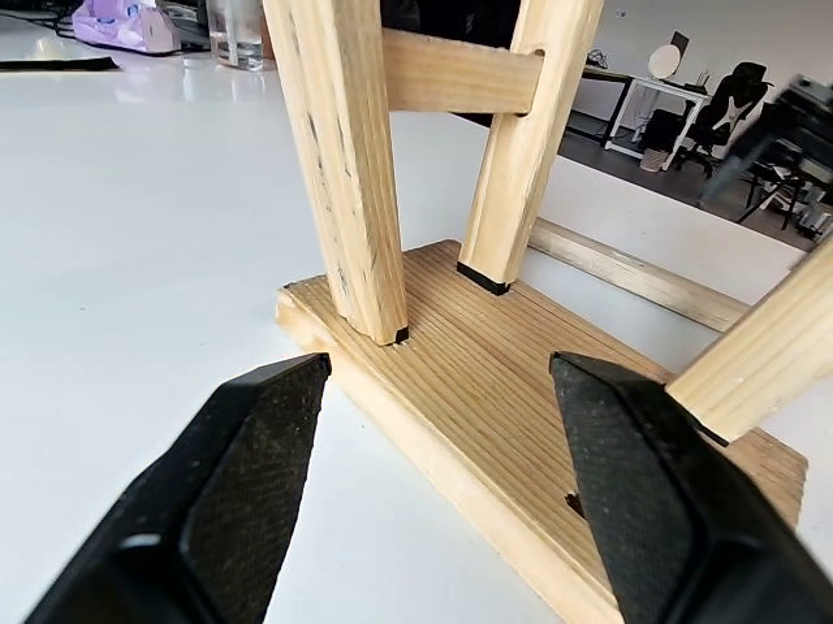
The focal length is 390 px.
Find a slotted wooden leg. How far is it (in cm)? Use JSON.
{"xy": [556, 29], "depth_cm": 18.7}
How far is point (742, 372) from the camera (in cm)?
16.5
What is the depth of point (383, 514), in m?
0.156
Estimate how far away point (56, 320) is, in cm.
20.0
